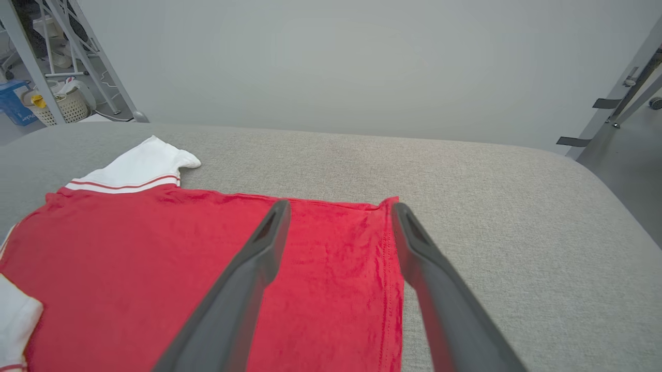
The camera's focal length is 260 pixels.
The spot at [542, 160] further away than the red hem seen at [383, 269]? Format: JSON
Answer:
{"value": true}
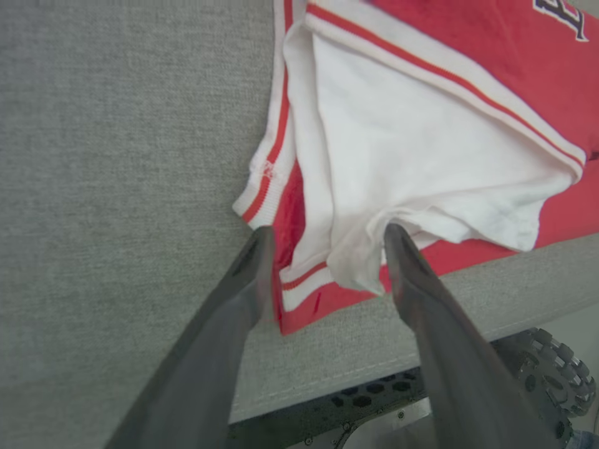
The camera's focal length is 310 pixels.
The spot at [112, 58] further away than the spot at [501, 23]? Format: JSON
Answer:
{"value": false}
